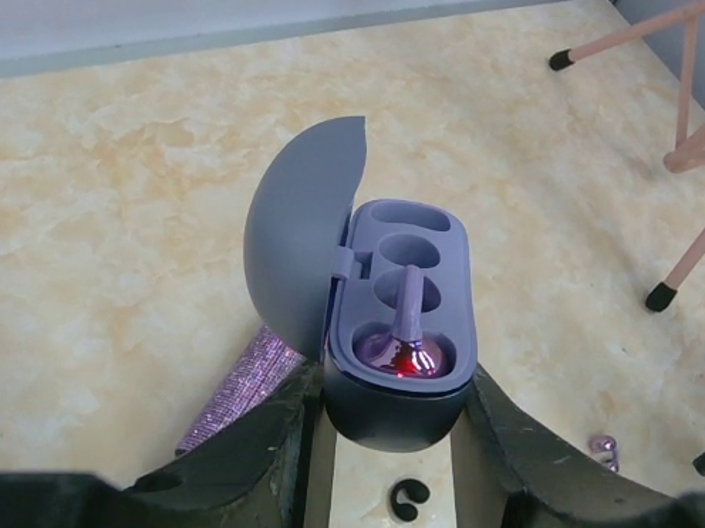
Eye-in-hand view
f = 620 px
### Could you estimate how far the surface at <636, 504> is from the camera?
Looks like 6.0 cm.

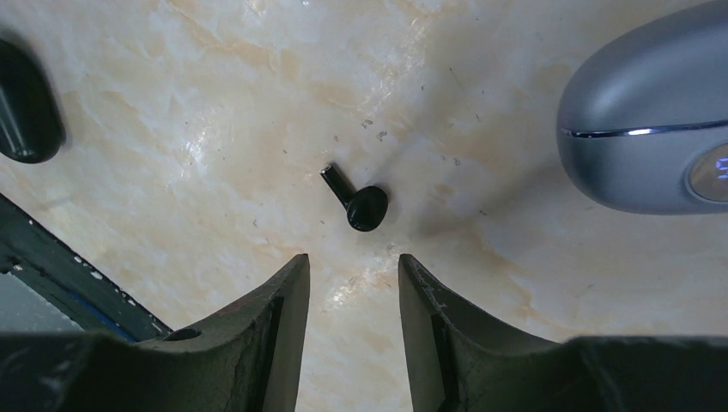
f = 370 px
### Could you estimate how far the surface at <661, 78> is from the camera?
Looks like 7.8 cm.

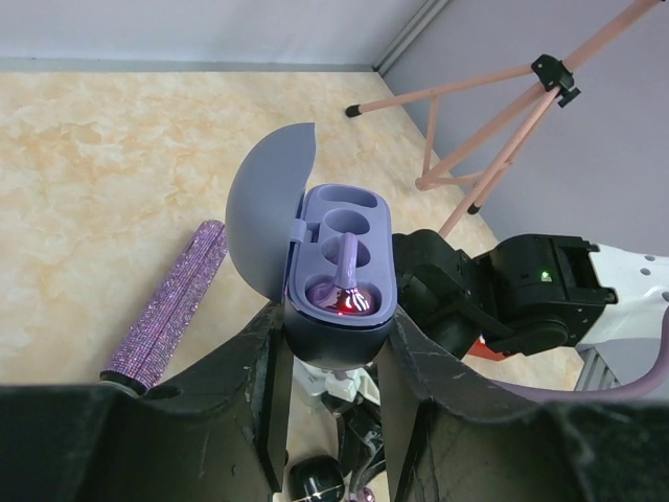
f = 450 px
### Could you estimate how far the surface at <491, 220> is from the camera?
Looks like 93.7 cm.

